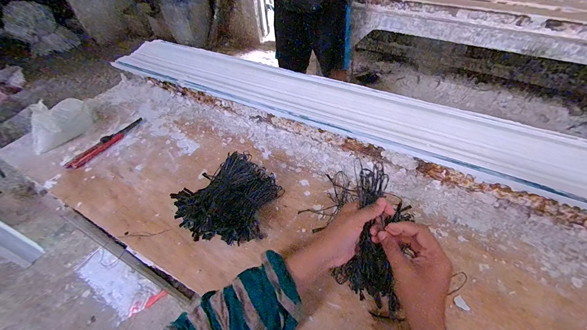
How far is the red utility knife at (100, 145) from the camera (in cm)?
63.4
